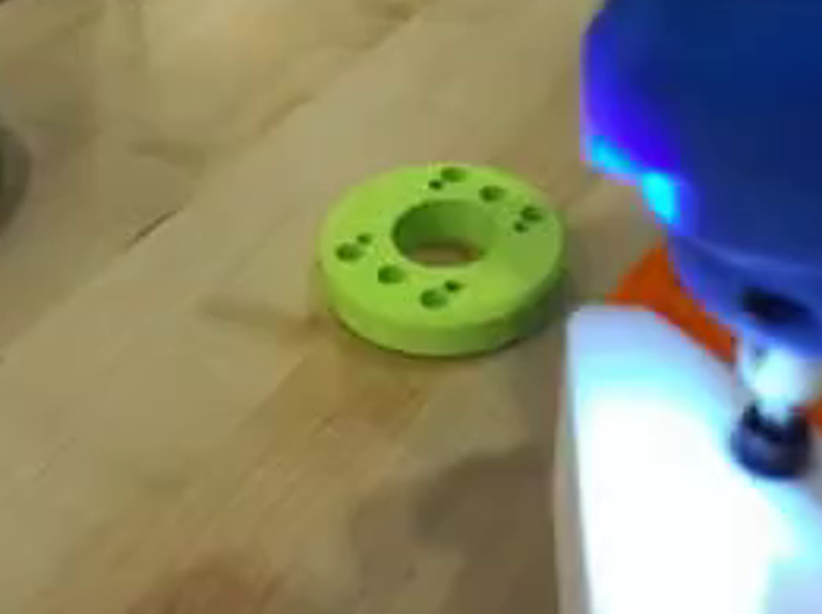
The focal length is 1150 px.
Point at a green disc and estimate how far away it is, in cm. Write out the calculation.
Pixel: (442, 237)
Edges: (319, 259), (562, 259)
Apparent span = 562 - 319 = 243 px
Real span ≈ 8.5 cm
Distance from the camera = focal length * real span / apparent span = 1150 * 8.5 / 243 = 40.2 cm
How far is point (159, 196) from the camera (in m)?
0.46
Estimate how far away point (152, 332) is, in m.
0.40
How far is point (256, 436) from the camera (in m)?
0.36
